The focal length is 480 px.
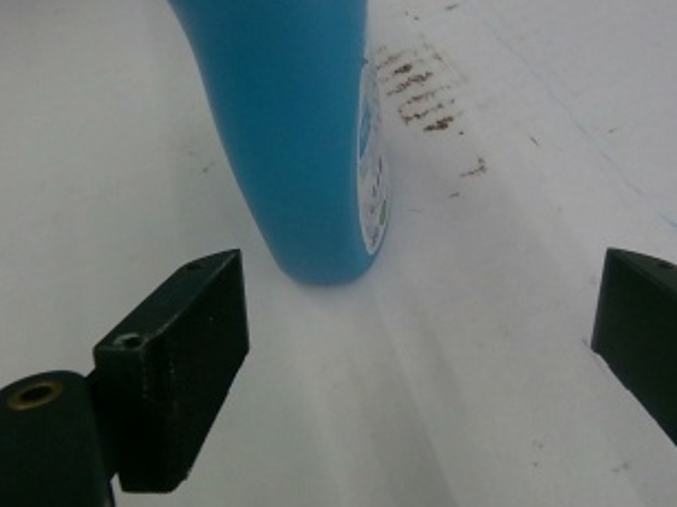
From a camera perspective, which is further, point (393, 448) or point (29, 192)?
point (29, 192)

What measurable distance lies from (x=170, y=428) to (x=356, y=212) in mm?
102

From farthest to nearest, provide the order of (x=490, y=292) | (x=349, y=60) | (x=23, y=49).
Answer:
(x=23, y=49), (x=490, y=292), (x=349, y=60)

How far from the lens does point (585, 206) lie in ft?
0.672

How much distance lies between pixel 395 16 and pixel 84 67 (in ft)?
0.618

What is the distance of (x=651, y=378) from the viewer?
8.2cm

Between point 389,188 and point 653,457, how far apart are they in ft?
0.471

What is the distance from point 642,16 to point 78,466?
1.072 feet

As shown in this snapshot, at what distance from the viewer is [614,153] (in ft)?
0.709

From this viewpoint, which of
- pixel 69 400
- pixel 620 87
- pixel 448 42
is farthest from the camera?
pixel 448 42

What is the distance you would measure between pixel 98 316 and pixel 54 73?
172 mm

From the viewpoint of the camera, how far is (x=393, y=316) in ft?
0.634

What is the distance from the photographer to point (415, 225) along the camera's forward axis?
8.34 inches

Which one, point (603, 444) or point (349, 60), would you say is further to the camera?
point (603, 444)

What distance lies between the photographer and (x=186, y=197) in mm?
237

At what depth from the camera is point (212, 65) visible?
0.368 feet

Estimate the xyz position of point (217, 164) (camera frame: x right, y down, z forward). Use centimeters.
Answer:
(-6.0, -4.5, 24.5)

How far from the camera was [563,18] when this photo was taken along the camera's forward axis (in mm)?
264

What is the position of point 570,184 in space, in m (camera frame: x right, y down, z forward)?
(0.106, -0.032, 0.211)

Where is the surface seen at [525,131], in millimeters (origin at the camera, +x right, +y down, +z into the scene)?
(93, -60, 229)

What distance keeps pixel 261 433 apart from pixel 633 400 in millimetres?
136

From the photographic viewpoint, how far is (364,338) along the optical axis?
190 mm

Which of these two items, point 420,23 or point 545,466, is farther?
point 420,23
